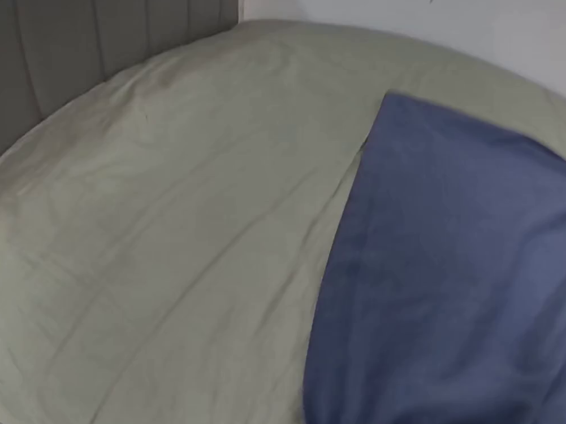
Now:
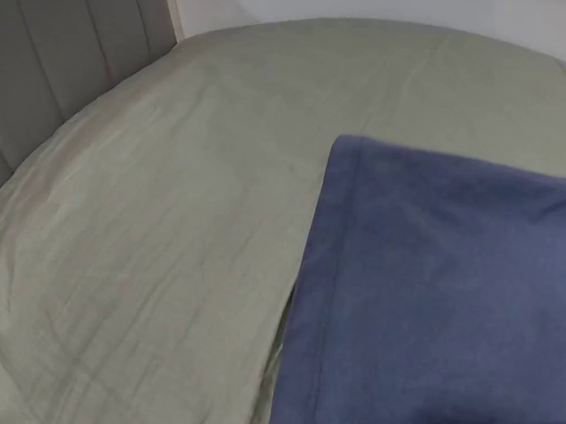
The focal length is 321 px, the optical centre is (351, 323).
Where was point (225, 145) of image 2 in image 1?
[324, 87]
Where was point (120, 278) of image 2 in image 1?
[269, 127]
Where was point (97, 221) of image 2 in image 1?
[233, 104]
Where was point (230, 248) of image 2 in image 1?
[347, 127]
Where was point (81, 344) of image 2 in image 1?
[242, 149]
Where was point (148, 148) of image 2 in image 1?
[259, 78]
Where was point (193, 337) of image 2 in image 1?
[334, 153]
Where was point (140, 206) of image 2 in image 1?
[271, 102]
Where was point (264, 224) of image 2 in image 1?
[364, 123]
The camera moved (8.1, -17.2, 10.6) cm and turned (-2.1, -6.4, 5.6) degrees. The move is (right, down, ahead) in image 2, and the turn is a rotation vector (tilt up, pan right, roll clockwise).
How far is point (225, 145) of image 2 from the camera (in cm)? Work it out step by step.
Same point in image 1: (324, 87)
Lens distortion: too large to triangulate
Estimated depth: about 24.0 cm
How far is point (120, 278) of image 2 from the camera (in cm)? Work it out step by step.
Same point in image 1: (269, 127)
Lens distortion: too large to triangulate
Estimated depth: about 17.5 cm
